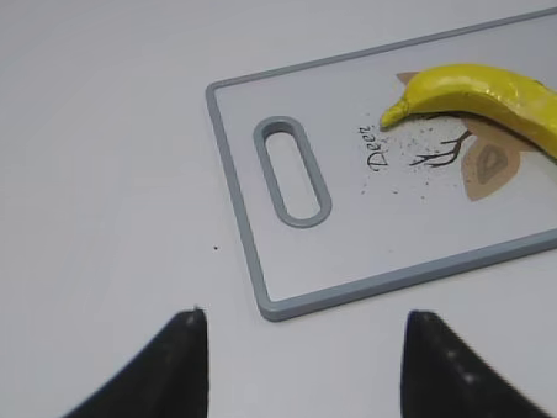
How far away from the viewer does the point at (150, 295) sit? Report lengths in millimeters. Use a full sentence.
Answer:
The depth of the point at (150, 295) is 391 mm.
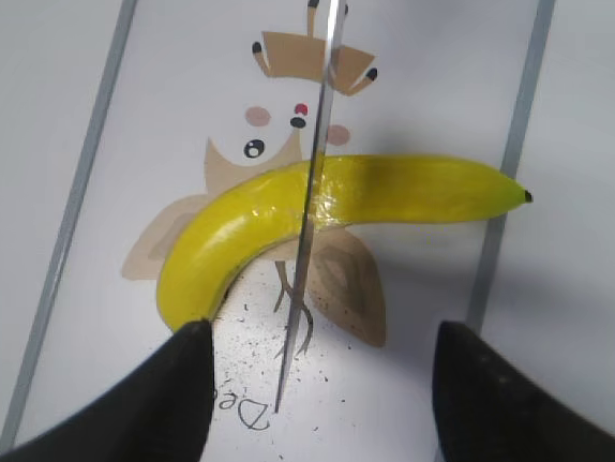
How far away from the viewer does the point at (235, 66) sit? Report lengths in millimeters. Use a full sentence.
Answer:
The depth of the point at (235, 66) is 273 mm.
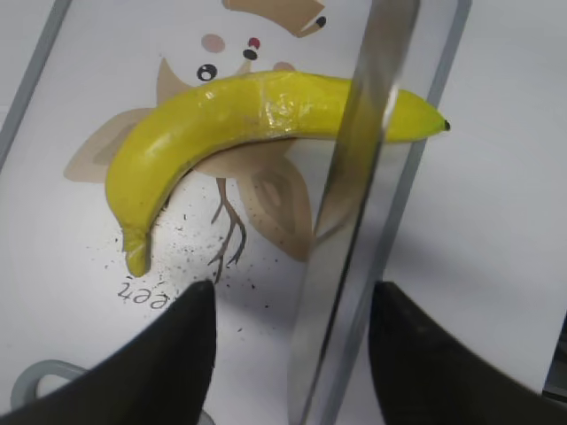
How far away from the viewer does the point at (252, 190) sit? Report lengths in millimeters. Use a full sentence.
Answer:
The depth of the point at (252, 190) is 242 mm.
